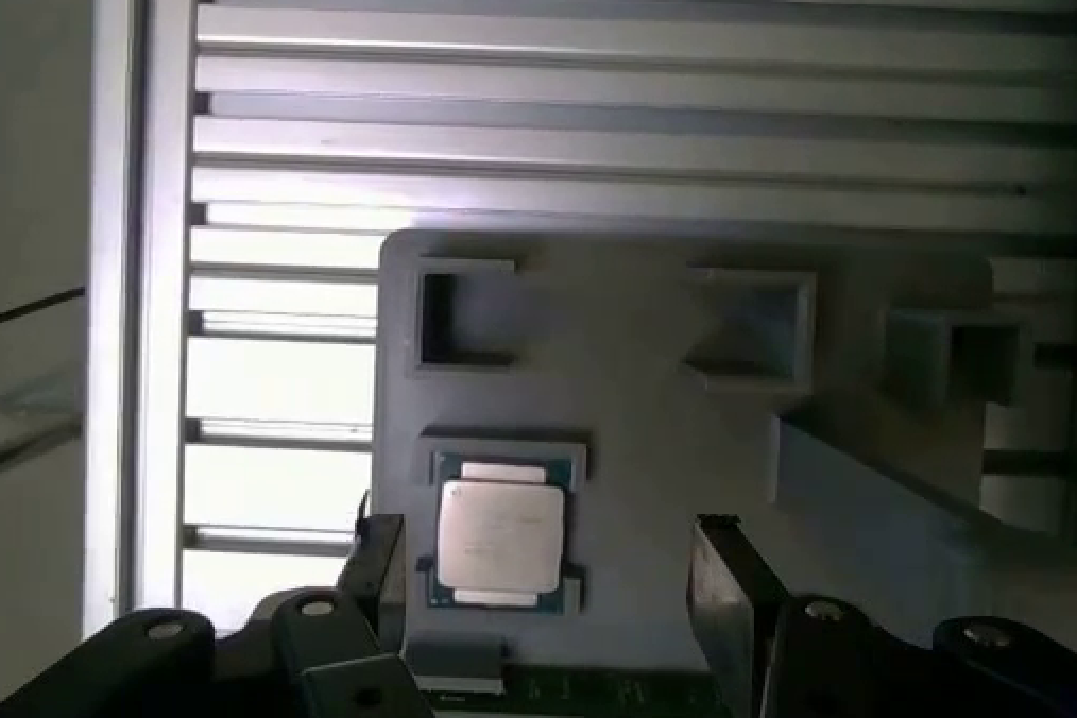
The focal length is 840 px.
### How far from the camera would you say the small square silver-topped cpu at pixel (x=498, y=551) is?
~11.2 in

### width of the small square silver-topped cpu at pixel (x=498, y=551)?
~1.7 in

